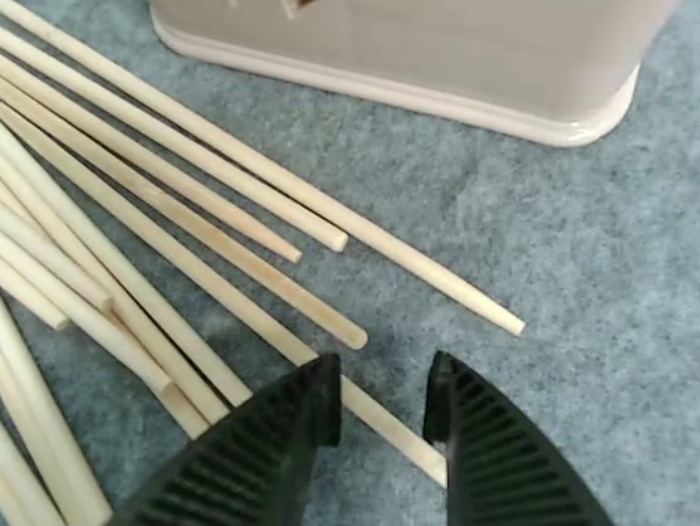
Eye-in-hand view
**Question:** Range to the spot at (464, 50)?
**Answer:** 13.1 centimeters or so.

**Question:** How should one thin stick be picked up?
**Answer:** Grip it gently across its width, away from the other sticks, so it doesn't snap.

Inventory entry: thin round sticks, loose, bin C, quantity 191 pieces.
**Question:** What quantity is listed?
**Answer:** 191 pieces

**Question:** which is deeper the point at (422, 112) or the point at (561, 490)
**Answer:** The point at (422, 112).

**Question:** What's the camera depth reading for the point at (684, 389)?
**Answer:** That's 13.4 centimeters.

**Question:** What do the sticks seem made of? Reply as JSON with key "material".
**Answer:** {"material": "wood"}

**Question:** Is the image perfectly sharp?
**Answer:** No, it's a bit soft and grainy.

